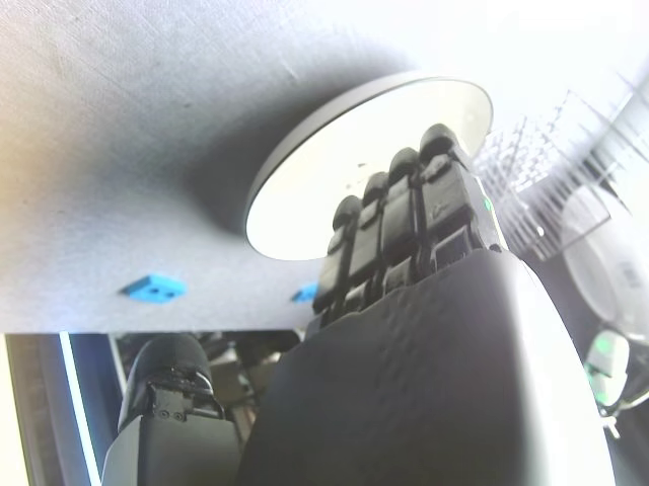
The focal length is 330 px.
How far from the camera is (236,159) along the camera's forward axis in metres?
0.193

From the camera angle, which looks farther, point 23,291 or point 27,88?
point 23,291

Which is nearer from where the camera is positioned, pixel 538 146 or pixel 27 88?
pixel 27 88

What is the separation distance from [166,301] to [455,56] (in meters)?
0.293

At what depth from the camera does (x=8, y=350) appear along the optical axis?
15.71 inches

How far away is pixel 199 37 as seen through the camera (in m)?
0.126

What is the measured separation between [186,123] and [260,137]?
4.0cm

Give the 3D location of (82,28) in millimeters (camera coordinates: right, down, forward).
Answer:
(-86, -75, 106)

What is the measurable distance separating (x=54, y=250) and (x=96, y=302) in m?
0.086

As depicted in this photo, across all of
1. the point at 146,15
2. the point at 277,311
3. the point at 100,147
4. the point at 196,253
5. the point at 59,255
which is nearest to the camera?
the point at 146,15

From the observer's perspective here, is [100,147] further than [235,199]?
No

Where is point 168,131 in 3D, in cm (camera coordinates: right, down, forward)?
(-8.3, -6.0, 15.5)

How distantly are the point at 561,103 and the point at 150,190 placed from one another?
368mm

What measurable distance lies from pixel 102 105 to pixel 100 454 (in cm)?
51.0

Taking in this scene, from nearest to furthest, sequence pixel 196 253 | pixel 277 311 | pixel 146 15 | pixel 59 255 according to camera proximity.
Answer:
pixel 146 15, pixel 59 255, pixel 196 253, pixel 277 311

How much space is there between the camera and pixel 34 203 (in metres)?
0.154

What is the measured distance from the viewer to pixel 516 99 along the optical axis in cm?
27.9

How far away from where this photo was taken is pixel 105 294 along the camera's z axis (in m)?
0.255

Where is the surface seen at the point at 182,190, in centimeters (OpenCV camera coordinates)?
(-9.6, -3.9, 19.4)

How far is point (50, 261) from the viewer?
0.195m

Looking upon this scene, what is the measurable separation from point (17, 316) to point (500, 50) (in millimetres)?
371

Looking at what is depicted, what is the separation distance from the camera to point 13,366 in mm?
395

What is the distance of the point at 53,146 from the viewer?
0.135 metres
